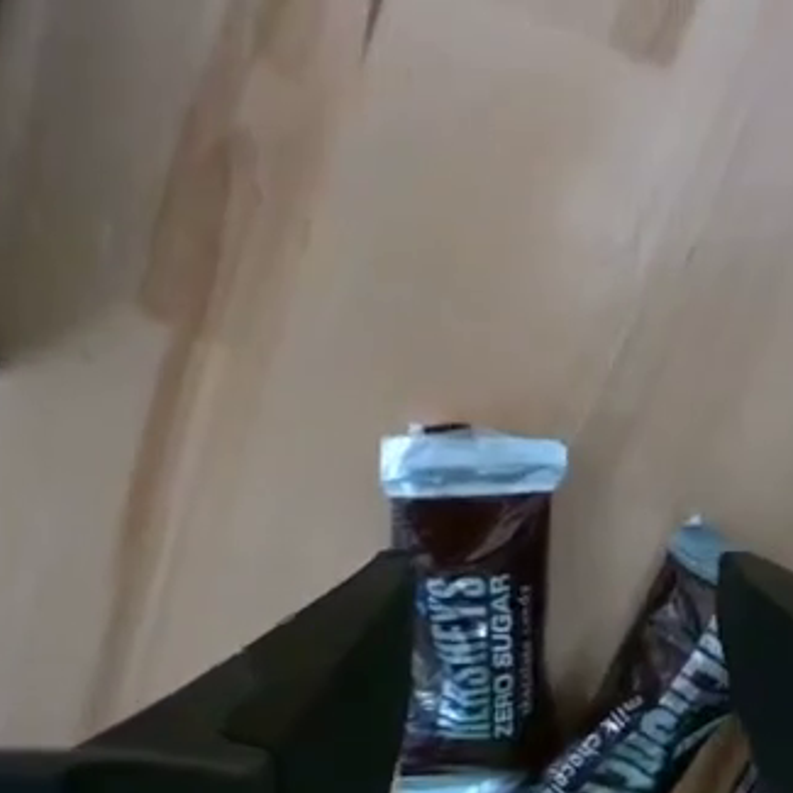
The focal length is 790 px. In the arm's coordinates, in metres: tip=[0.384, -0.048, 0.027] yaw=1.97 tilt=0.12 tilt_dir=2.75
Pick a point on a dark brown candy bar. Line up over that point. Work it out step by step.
Dark brown candy bar: pixel (472, 479)
Spot straight below the gripper: (547, 527)
Error right in the picture: about -0.012 m
Error up in the picture: about 0.010 m
Picture right, in the arm's axes = (cos(yaw), sin(yaw)) = (cos(1.97), sin(1.97)) = (-0.389, 0.921)
Picture up, in the arm's axes = (-sin(yaw), cos(yaw)) = (-0.921, -0.389)
Move = error right * picture right + error up * picture up = -0.012 * (-0.389, 0.921) + 0.010 * (-0.921, -0.389) = (-0.005, -0.015) m
New position = tip + move = (0.384, -0.048) + (-0.005, -0.015) = (0.379, -0.063) m
Length of the move = sqrt((-0.005)^2 + (-0.015)^2) = 0.016 m
Lined up to begin with (within 0.02 m)? 0.016 < 0.02, so yes
